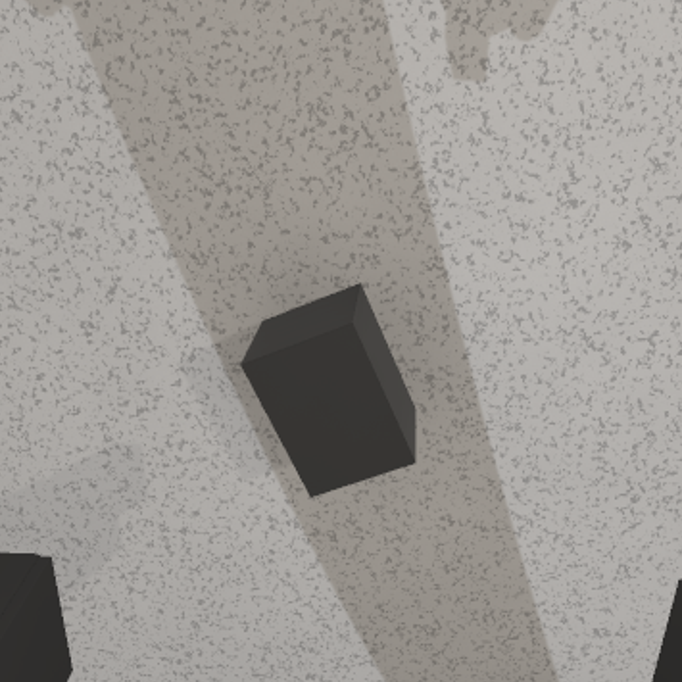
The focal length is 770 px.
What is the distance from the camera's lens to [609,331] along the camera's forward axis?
0.838 ft

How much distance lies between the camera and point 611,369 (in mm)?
260

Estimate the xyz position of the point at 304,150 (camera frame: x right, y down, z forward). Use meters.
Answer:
(-0.011, -0.059, 0.242)

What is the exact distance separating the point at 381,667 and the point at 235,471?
112 mm

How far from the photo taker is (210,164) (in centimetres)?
24.6

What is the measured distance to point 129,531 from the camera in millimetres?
304

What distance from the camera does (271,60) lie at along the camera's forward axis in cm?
23.3

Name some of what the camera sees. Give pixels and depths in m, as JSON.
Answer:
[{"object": "block", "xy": [333, 390], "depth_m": 0.230}]

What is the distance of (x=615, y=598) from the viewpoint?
297 millimetres

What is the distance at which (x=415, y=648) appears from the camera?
0.315 metres

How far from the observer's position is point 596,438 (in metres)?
0.271

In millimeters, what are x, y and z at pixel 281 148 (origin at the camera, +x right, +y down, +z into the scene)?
(-18, -60, 243)
